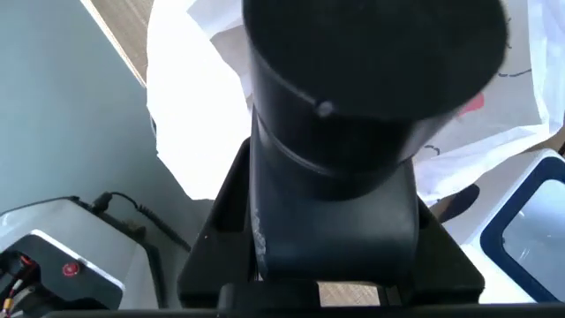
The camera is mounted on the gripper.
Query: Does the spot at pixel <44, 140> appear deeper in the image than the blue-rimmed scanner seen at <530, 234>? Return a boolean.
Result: true
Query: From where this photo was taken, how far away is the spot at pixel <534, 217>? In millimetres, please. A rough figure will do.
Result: Approximately 196 millimetres.
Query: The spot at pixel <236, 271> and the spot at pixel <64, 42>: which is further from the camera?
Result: The spot at pixel <64, 42>, I'd say.
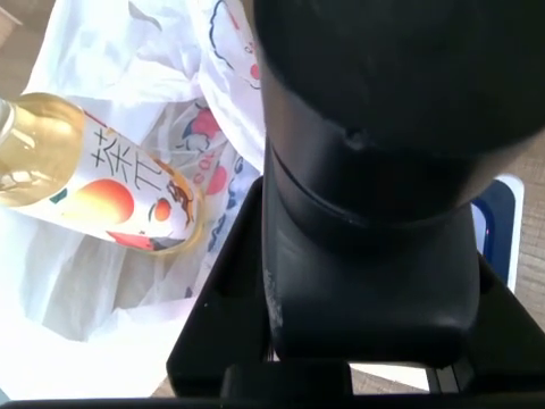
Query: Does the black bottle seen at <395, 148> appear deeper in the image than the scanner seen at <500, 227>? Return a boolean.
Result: false
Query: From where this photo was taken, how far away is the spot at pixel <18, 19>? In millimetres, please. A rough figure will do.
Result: Approximately 610 millimetres.
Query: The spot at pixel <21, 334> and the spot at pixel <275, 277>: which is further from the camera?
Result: The spot at pixel <21, 334>, I'd say.
